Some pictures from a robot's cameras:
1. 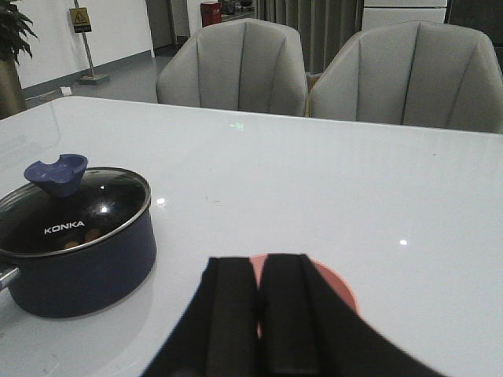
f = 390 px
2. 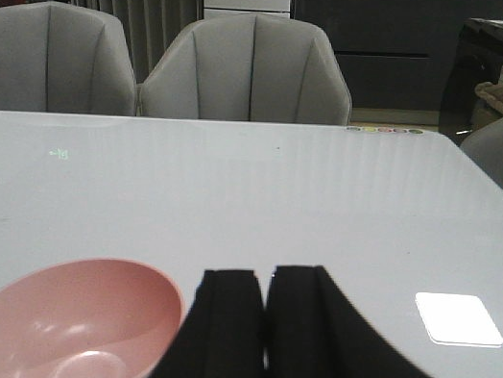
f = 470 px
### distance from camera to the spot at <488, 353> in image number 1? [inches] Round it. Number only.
14

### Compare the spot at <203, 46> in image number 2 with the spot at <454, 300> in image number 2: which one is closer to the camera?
spot at <454, 300> in image number 2

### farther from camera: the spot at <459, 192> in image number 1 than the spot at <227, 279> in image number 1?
Yes.

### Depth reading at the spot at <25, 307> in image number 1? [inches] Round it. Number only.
16

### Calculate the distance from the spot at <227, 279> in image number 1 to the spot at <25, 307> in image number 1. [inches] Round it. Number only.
15

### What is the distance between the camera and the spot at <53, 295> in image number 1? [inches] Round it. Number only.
15

